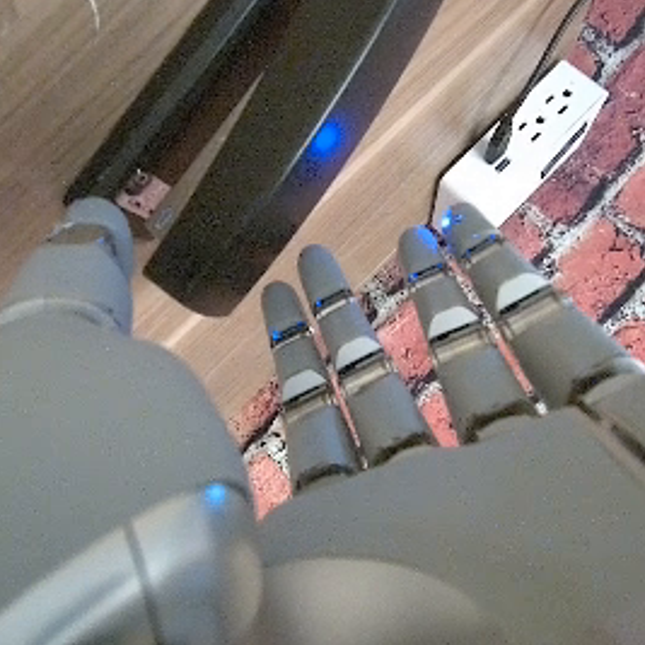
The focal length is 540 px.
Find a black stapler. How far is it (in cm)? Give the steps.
Position in the image: (286, 61)
Opposite edges: (208, 1), (371, 122)
Size in the image = √((371 - 208)² + (122 - 1)²) = 203 px
Actual size ≈ 5.9 cm
Distance = focal length × actual size / size in the image = 540 × 5.9 / 203 = 15.7 cm
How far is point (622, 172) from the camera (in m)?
0.472
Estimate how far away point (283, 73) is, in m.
0.156
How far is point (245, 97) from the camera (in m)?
0.173
